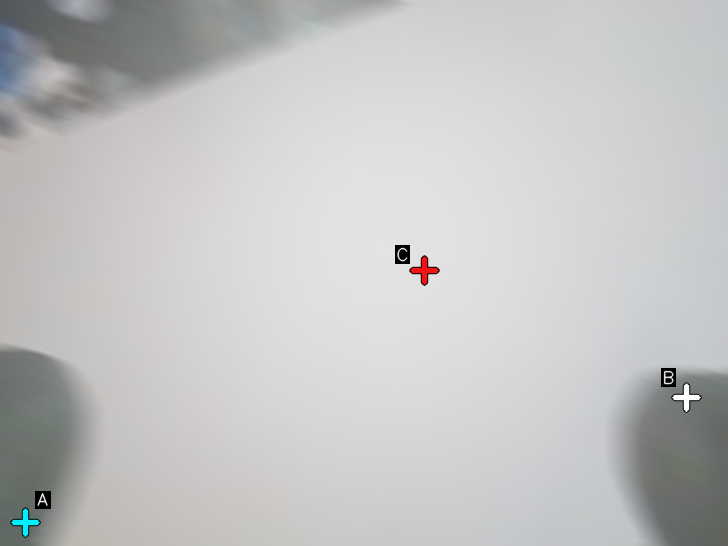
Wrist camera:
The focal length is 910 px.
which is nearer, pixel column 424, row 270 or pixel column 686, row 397 pixel column 686, row 397
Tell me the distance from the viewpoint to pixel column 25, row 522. about 8.5 cm
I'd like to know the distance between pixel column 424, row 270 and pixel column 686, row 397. about 31.2 cm
